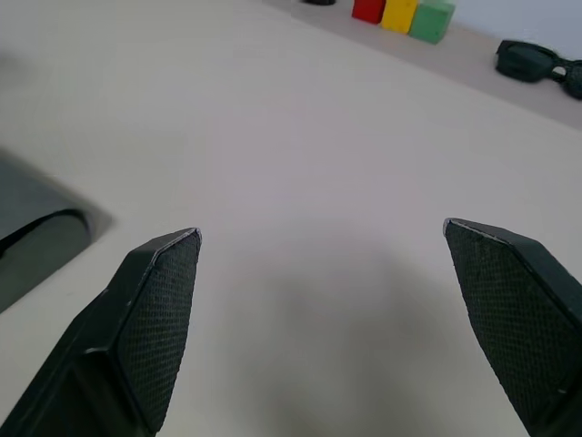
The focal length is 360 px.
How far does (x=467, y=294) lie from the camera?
0.090 m

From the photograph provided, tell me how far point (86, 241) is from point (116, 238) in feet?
0.048

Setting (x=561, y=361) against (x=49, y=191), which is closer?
(x=561, y=361)

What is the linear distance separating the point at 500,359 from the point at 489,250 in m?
0.023

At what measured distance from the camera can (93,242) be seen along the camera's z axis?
0.193m

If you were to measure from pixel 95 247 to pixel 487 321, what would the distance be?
185mm

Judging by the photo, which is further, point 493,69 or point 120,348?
point 493,69

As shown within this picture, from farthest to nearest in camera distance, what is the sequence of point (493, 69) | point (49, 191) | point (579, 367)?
point (493, 69), point (49, 191), point (579, 367)

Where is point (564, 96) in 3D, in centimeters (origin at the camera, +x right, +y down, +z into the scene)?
(32.0, -13.9, 40.7)

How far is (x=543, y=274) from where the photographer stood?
0.215ft

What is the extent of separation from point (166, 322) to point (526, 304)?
0.071 meters

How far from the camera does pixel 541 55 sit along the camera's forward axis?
419mm

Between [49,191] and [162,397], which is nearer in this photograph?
[162,397]

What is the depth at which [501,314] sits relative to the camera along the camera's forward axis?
75 millimetres

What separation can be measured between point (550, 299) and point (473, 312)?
0.026 m

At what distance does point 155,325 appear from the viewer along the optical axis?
69 millimetres

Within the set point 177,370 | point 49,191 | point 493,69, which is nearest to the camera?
point 177,370

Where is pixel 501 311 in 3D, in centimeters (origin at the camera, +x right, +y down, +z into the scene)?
(4.6, 2.0, 7.5)

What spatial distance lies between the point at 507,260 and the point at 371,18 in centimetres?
51.6

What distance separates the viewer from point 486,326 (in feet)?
0.266

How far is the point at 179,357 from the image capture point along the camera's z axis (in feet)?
0.266

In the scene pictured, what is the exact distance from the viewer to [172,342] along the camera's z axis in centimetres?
7.7

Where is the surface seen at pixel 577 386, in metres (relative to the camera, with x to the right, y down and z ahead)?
(0.047, 0.027, 0.057)
